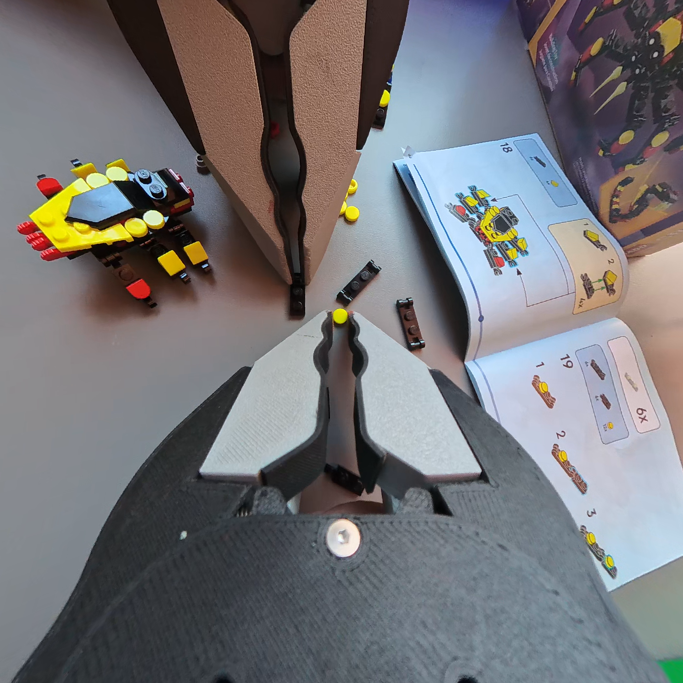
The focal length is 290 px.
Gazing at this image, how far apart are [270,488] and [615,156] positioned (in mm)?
233

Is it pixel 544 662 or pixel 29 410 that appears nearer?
pixel 544 662

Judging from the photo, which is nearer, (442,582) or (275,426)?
(442,582)

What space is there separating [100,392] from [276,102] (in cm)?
18.4

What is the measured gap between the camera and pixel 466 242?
152mm

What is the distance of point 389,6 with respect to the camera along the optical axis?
0.091 metres

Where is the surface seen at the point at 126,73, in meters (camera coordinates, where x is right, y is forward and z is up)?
(-0.121, 0.161, 0.151)

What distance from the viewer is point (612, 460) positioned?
16.0cm

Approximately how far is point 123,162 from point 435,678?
0.205m

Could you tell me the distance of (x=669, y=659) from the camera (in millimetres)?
149

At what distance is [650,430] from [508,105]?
219 mm

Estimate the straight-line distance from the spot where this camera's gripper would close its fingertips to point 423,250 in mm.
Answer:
64

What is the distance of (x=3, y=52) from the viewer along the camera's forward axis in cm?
15.4

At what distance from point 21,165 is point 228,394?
0.588 ft

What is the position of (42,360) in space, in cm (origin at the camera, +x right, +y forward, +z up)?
(-14.1, 13.5, -0.9)

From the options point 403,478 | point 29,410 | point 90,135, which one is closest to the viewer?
point 403,478

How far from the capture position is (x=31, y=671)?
3.9cm

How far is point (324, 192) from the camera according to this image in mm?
119

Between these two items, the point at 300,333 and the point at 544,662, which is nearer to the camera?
the point at 544,662

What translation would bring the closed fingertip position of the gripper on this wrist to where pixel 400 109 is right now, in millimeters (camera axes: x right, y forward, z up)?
(37, 27, 132)

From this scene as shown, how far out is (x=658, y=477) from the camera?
16.2cm

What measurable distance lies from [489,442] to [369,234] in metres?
0.129

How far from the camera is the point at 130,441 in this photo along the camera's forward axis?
135 mm

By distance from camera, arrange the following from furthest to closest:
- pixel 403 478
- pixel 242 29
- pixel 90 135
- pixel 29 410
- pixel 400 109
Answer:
pixel 400 109, pixel 90 135, pixel 29 410, pixel 242 29, pixel 403 478

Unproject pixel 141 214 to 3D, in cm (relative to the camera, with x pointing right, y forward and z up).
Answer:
(-8.8, 12.7, 5.6)

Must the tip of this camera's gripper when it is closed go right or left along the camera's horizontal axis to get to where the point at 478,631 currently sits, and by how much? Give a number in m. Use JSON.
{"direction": "right", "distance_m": 0.020}

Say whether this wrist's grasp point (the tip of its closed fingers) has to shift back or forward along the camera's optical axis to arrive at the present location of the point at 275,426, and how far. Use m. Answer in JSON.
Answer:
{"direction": "back", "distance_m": 0.078}
